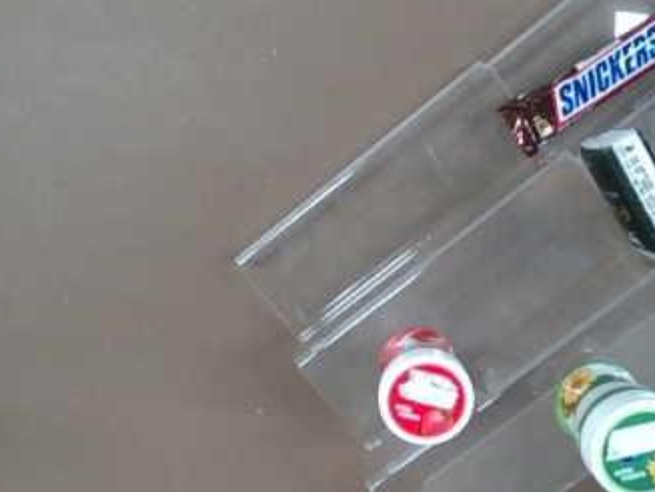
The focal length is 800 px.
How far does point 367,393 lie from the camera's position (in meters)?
0.554

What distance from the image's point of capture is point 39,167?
1.983 feet

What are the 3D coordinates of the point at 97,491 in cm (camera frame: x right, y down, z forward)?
(-18.4, 19.7, 63.3)

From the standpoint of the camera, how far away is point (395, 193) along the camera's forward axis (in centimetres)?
59.0

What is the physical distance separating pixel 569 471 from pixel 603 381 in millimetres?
127

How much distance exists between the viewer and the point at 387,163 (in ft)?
1.923

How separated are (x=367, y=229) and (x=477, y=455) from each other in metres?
0.184

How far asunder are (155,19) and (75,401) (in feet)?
0.964

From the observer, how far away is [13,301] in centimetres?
61.8

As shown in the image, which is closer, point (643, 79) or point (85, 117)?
point (643, 79)

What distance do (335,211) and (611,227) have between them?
0.207 meters

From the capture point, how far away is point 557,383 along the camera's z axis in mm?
545

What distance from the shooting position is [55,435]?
2.063ft

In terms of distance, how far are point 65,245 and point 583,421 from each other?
403 mm

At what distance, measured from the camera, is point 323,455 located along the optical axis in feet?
2.036

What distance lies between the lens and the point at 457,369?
39.7cm

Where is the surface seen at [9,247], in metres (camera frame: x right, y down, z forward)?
(-0.238, 0.002, 0.613)

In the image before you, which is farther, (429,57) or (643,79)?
(429,57)

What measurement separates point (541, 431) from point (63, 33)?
1.437ft

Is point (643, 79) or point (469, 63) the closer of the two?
point (643, 79)

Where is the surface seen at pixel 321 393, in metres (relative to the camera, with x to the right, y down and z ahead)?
(-0.004, 0.101, 0.542)
